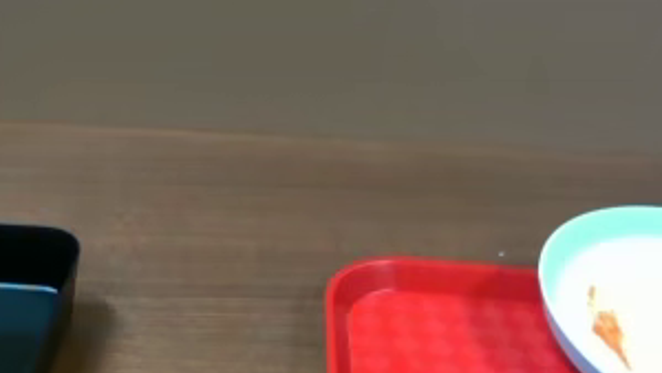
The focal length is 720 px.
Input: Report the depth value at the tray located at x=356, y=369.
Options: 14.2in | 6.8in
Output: 14.2in
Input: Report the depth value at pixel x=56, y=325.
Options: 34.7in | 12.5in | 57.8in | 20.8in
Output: 12.5in
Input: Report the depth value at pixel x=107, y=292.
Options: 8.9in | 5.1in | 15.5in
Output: 15.5in
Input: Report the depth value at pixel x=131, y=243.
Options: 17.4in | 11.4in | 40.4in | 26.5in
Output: 17.4in
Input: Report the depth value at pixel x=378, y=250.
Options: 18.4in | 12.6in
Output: 18.4in
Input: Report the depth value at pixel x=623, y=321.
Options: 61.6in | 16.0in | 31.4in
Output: 16.0in
